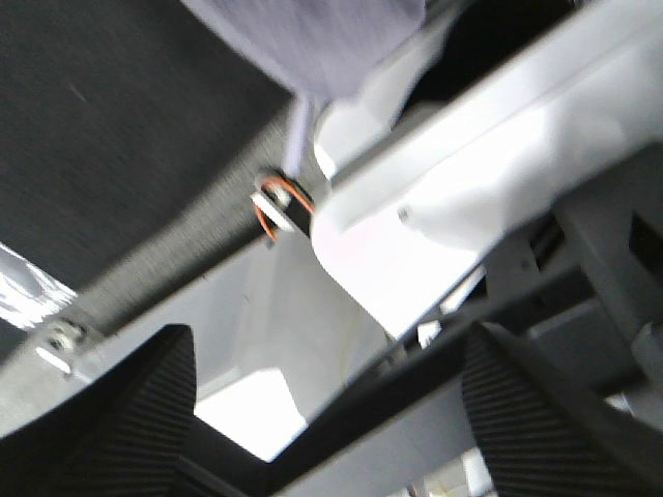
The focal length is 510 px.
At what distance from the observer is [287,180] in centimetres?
90.2

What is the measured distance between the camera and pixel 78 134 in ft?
0.654

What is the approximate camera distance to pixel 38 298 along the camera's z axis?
255mm

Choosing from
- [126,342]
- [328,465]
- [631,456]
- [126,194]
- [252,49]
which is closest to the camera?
[631,456]

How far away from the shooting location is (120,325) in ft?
3.807

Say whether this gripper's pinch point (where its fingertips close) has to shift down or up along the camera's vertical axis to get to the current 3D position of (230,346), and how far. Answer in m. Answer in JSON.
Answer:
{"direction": "down", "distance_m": 0.155}

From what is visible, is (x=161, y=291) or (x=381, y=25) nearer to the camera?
(x=381, y=25)

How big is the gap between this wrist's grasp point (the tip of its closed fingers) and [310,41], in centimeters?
10.8

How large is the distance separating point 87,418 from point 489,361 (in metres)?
0.074

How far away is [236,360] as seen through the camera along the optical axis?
758mm

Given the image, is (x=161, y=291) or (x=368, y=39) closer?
(x=368, y=39)

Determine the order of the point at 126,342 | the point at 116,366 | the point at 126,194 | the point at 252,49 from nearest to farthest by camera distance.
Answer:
1. the point at 116,366
2. the point at 252,49
3. the point at 126,194
4. the point at 126,342

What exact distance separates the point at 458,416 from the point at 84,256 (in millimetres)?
202

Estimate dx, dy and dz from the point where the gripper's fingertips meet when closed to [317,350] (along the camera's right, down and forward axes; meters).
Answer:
(-0.019, 0.163, 0.679)

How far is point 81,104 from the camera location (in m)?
0.192

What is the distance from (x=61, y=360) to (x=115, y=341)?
16.8 centimetres

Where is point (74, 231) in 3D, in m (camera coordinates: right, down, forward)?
(-0.113, 0.002, 0.229)

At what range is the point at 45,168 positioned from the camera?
20.9 cm

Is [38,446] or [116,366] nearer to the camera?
[38,446]

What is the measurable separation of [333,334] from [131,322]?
53.9 centimetres

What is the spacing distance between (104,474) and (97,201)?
6.54 inches

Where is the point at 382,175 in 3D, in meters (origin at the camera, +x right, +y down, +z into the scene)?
(0.042, -0.040, 0.408)

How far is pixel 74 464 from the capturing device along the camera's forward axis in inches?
2.57

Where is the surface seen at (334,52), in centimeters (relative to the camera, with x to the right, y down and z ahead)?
(0.2, -6.0, 17.7)

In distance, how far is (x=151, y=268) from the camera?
105.5 centimetres

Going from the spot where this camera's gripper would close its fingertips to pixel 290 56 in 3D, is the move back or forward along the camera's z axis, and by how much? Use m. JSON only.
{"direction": "forward", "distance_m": 0.054}
